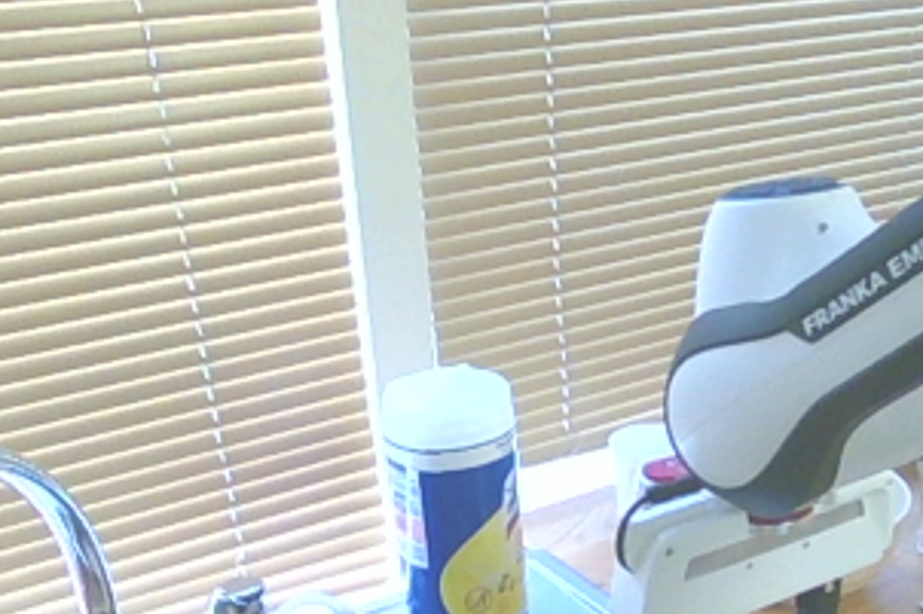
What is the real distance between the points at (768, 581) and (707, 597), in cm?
4.7
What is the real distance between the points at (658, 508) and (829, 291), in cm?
22.0
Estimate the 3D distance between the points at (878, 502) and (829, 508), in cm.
3.7
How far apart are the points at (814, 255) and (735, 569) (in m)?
0.196
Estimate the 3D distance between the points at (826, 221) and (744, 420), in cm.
14.6
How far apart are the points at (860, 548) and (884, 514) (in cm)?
2.6
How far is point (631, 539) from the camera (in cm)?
68.2
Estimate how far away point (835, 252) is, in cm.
61.2
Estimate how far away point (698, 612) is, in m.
0.709
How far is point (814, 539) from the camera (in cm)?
74.0
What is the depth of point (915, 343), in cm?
46.9
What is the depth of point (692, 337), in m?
0.567
